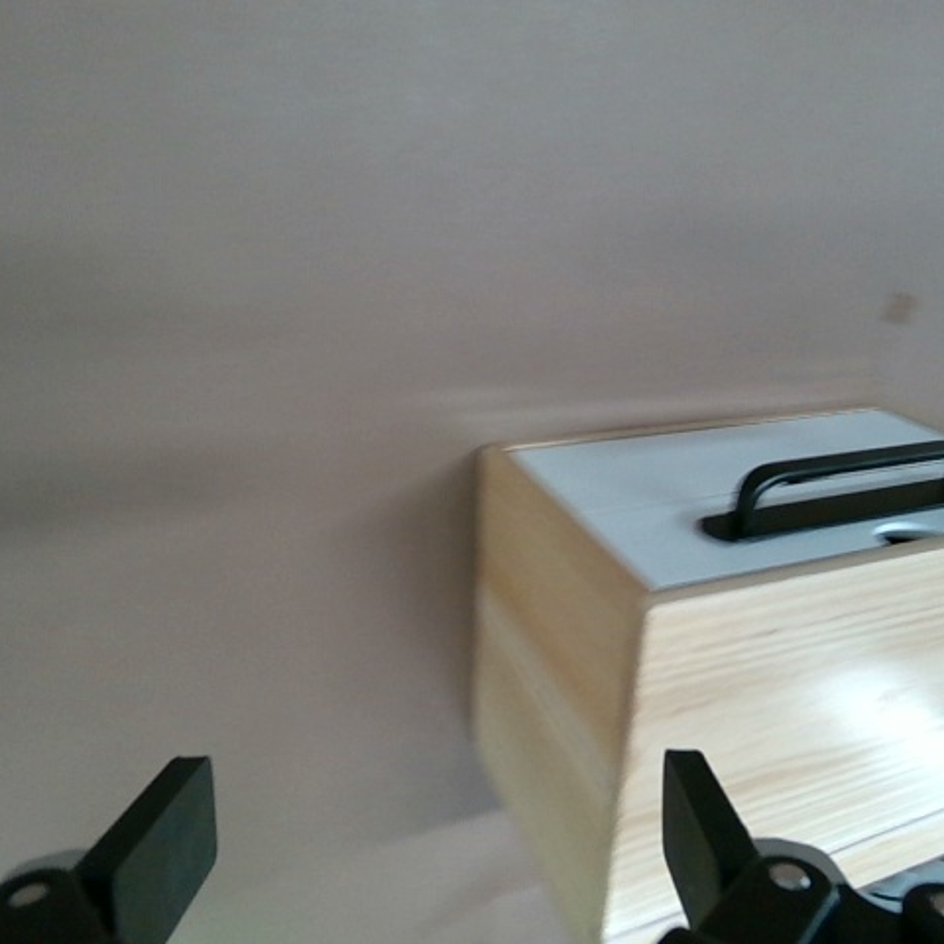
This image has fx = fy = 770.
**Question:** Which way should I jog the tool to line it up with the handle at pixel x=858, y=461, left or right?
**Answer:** Right.

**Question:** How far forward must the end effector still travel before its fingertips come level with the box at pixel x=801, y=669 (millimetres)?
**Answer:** 213 millimetres.

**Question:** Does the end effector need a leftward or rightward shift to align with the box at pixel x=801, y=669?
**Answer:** Right.

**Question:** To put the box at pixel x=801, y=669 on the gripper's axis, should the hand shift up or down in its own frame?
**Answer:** Down.

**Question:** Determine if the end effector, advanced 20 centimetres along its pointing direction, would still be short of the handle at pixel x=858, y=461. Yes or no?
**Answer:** Yes.

